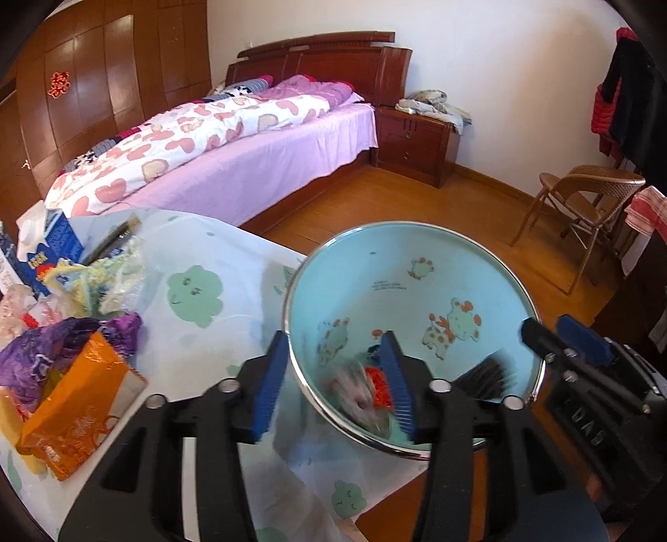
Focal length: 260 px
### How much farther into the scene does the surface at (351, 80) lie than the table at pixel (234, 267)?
The surface at (351, 80) is 129.7 cm farther back.

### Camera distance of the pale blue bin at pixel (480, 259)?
Looks like 23.7 cm.

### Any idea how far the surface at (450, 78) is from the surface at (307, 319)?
About 200.1 cm apart.

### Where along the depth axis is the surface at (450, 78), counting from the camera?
Somewhere near 130.9 cm.

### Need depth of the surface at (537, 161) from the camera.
The depth is 130.8 cm.

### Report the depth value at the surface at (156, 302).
Maybe 16.6 cm.

